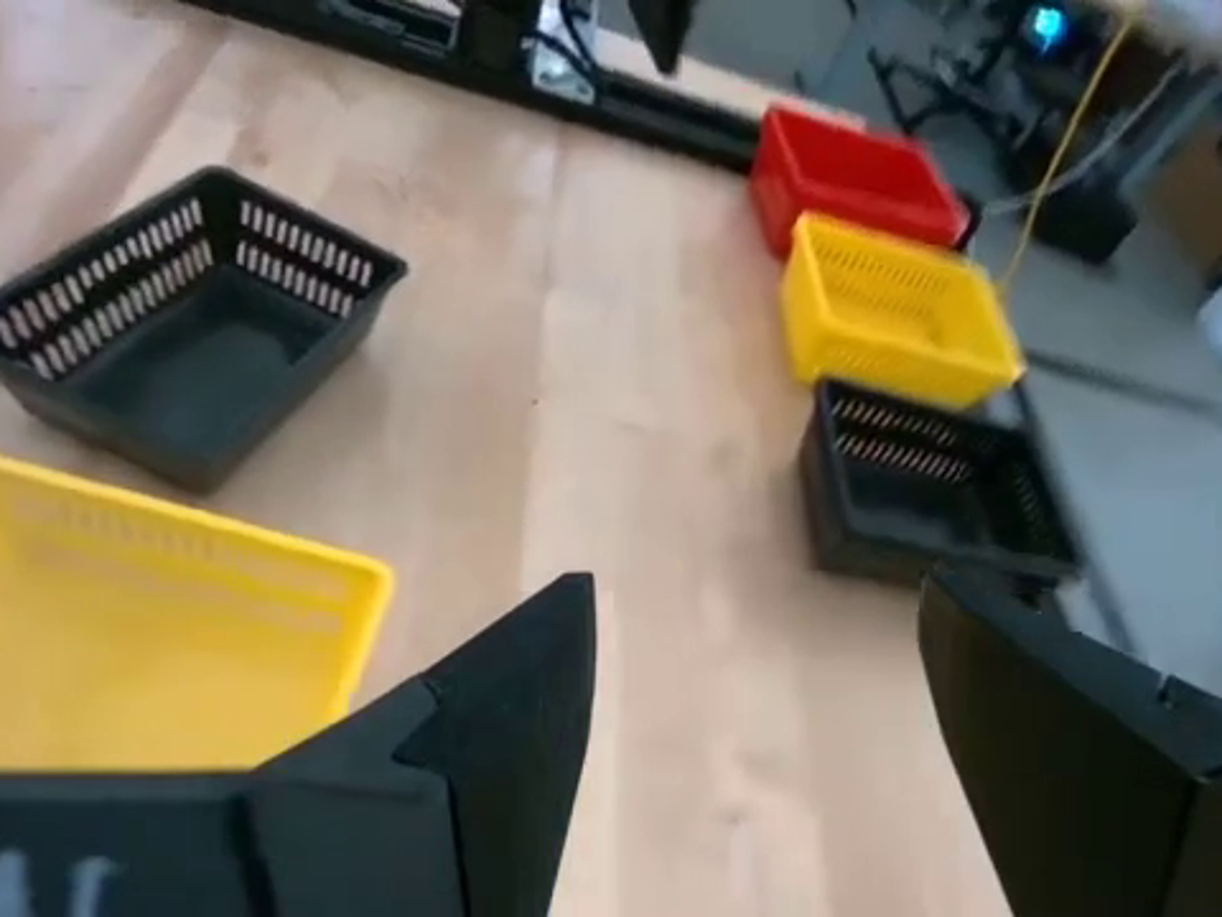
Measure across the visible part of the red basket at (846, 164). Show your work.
Physical size ~ 15.8 cm
Edge pixels: (751, 185), (936, 171)
Size in pixels = sqrt((936 - 751)**2 + (185 - 171)**2) = 186 px
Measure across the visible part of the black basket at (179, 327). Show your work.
Physical size ~ 14.9 cm
Edge pixels: (59, 424), (284, 199)
Size in pixels = sqrt((284 - 59)**2 + (424 - 199)**2) = 318 px
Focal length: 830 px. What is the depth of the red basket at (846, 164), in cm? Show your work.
Depth = focal length * physical size / size in pixels = 830 * 15.8 / 186 = 70.5 cm
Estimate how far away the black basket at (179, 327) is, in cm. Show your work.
Depth = focal length * physical size / size in pixels = 830 * 14.9 / 318 = 38.9 cm
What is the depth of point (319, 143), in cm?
52.2
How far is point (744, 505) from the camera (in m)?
0.465
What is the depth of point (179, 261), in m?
0.399
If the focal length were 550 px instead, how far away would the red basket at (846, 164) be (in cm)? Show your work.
Depth = focal length * physical size / size in pixels = 550 * 15.8 / 186 = 46.7 cm
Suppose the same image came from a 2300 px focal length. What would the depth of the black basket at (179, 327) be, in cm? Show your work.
Depth = focal length * physical size / size in pixels = 2300 * 14.9 / 318 = 107.8 cm
